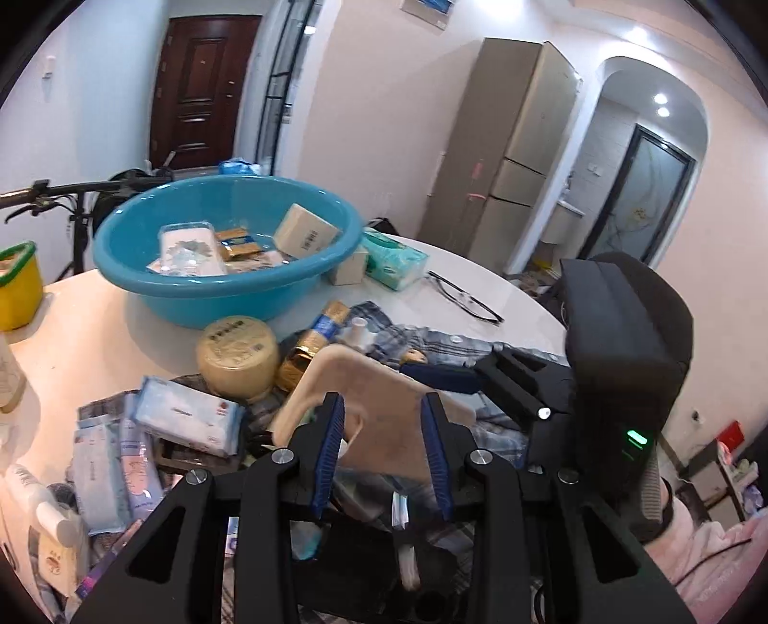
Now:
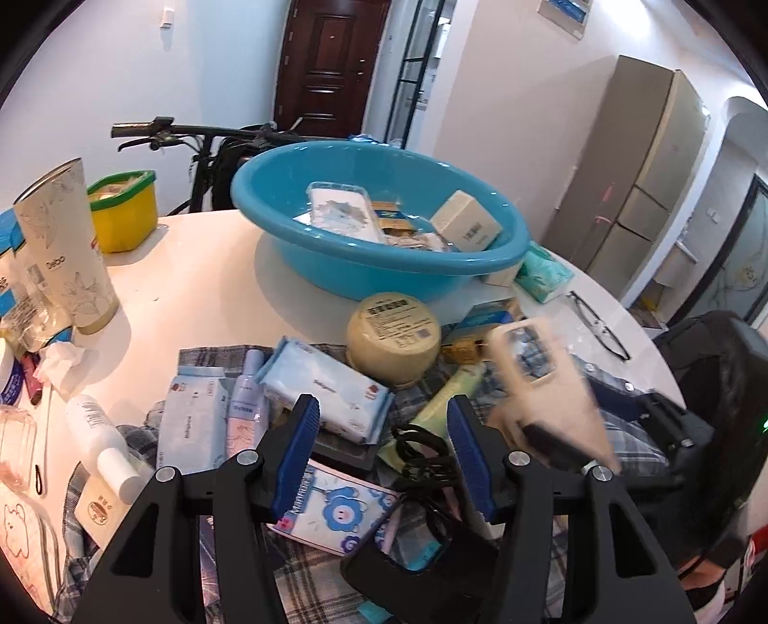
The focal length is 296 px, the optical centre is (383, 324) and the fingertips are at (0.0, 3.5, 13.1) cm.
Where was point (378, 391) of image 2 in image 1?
[228, 407]
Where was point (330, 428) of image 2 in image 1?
[196, 448]
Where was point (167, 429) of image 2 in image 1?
[79, 476]
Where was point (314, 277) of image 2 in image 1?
[172, 318]
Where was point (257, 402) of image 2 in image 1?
[139, 438]
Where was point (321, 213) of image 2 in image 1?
[171, 256]
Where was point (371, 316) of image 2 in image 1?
[211, 341]
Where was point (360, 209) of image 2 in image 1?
[205, 243]
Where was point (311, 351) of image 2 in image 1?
[167, 383]
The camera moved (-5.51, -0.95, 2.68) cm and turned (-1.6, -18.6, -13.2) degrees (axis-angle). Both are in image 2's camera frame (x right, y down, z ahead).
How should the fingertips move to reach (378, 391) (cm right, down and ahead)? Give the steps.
Same point in image 1: (228, 407)
Lens distortion: too large to triangulate
Depth by eye ≈ 19.3 cm
Right of the camera = (x − centre x) × depth / focal length = (378 − 383) × 19.3 / 296 = -0.3 cm
Down from the camera = (y − centre y) × depth / focal length = (391 − 324) × 19.3 / 296 = 4.4 cm
From the fingertips = (right, down, depth) − fingertips = (-0.3, 4.4, 19.3) − (0.0, 3.5, 13.1) = (-0.3, 0.9, 6.2) cm
Between the fingers? no
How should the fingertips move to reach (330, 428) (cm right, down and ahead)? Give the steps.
Same point in image 1: (196, 448)
Lens distortion: too large to triangulate
Depth by eye ≈ 17.9 cm
Right of the camera ≈ -3.4 cm
Down from the camera ≈ 6.7 cm
From the fingertips = (right, down, depth) − fingertips = (-3.4, 6.7, 17.9) − (0.0, 3.5, 13.1) = (-3.4, 3.2, 4.8) cm
Between the fingers? no
